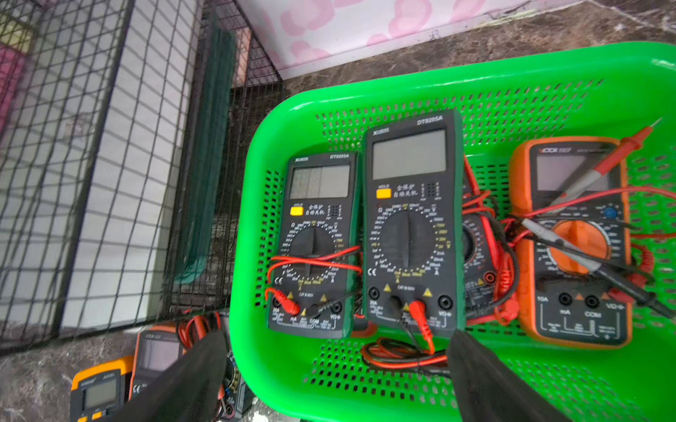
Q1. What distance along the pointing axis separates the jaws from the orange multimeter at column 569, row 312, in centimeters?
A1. 8.2 centimeters.

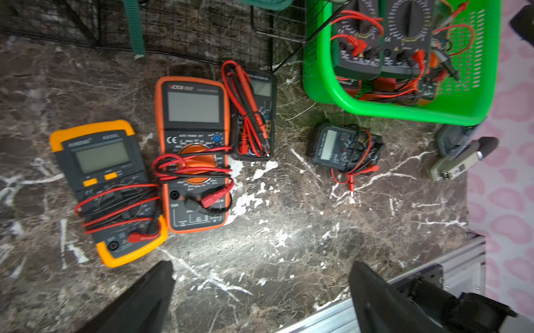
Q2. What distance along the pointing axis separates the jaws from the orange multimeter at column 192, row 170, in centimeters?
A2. 12.6 centimeters.

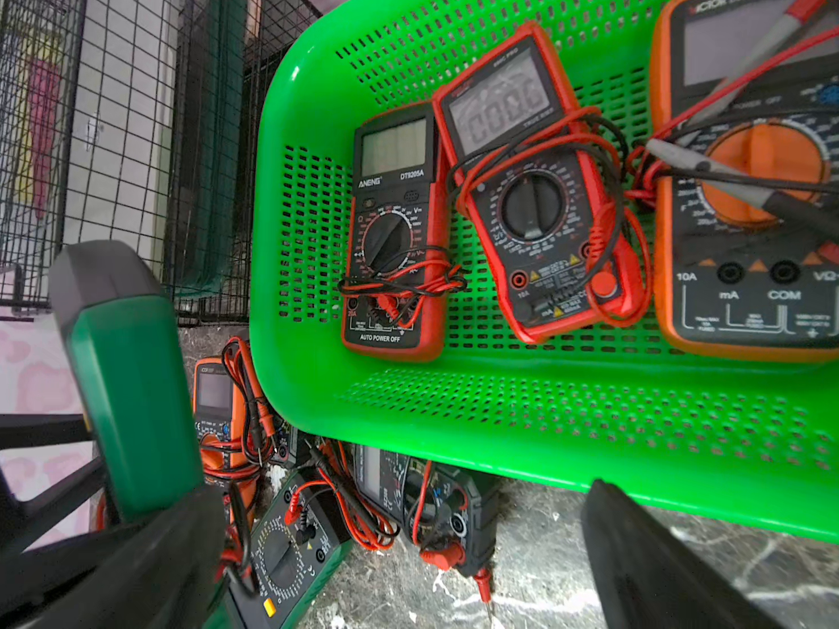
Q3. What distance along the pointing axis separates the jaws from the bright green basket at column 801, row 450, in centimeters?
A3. 4.1 centimeters.

